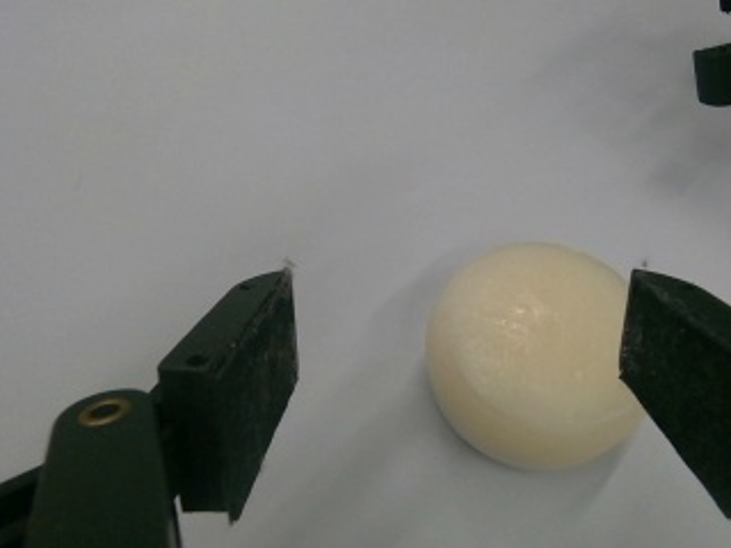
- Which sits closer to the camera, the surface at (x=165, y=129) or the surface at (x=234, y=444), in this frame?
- The surface at (x=234, y=444)
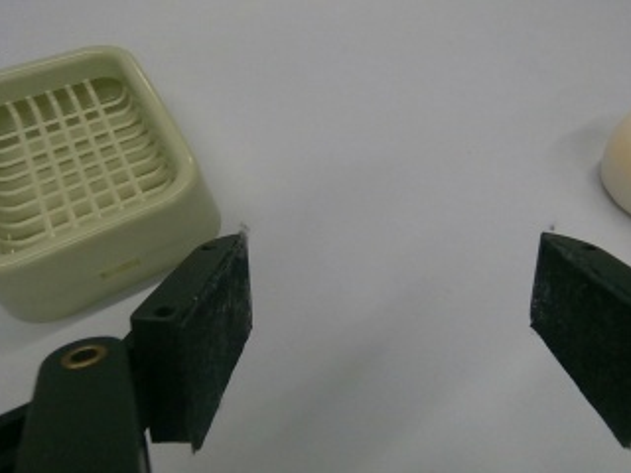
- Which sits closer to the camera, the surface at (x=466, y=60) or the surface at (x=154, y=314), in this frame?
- The surface at (x=154, y=314)
